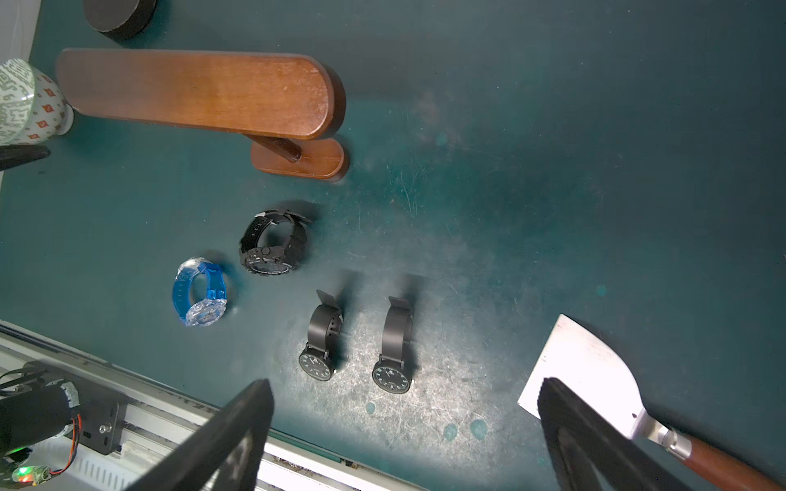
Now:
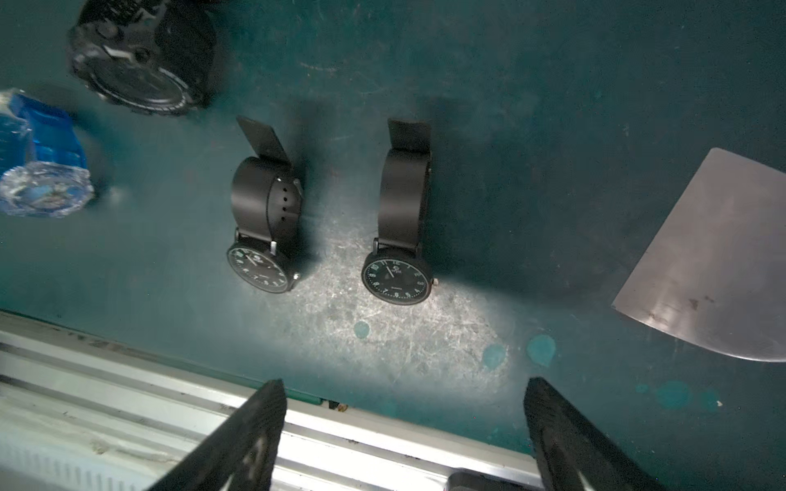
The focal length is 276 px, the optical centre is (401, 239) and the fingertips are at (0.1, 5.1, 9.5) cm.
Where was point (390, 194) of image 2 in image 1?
[389, 330]
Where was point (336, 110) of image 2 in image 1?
[364, 277]
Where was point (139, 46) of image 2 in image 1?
[277, 256]
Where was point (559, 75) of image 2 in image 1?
[478, 269]
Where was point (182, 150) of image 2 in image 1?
[278, 290]
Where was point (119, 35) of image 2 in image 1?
[269, 252]
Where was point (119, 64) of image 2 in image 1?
[266, 263]
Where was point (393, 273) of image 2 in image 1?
[389, 374]
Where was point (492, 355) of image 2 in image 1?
[449, 431]
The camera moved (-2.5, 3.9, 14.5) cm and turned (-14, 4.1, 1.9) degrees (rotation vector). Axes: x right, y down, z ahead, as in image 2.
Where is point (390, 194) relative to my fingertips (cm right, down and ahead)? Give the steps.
In image 1: (389, 330)
Lens distortion: small, but non-square pixels can throw off triangulation
Estimated depth ≈ 13.7 cm
Right of the camera = (x - centre x) × depth / focal length = (390 - 401) × 13.7 / 276 = -0.5 cm
Down from the camera = (y - centre y) × depth / focal length = (194 - 239) × 13.7 / 276 = -2.2 cm
From the fingertips = (right, down, depth) - fingertips = (-0.5, -2.2, 13.7) - (0.1, 5.1, 9.5) = (-0.6, -7.3, 4.2) cm
Between the fingers? no
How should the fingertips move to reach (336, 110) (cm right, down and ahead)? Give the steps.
In image 1: (364, 277)
Lens distortion: small, but non-square pixels can throw off triangulation
Estimated depth ≈ 17.0 cm
Right of the camera ≈ -4.0 cm
Down from the camera ≈ -7.4 cm
From the fingertips = (right, down, depth) - fingertips = (-4.0, -7.4, 17.0) - (0.1, 5.1, 9.5) = (-4.1, -12.5, 7.5) cm
Between the fingers? no
